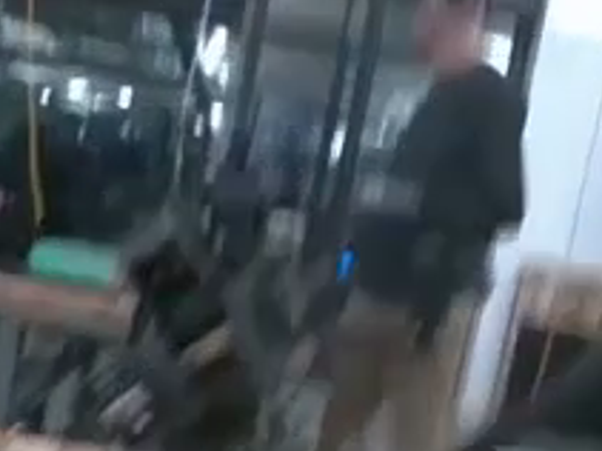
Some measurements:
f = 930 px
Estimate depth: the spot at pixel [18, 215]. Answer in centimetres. 448.7 centimetres
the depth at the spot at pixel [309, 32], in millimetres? 4480 millimetres
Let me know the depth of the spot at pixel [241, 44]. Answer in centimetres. 450.6 centimetres
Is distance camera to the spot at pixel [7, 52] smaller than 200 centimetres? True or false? false
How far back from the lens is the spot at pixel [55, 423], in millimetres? 2858 millimetres
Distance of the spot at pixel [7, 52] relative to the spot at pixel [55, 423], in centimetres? 230.6 centimetres
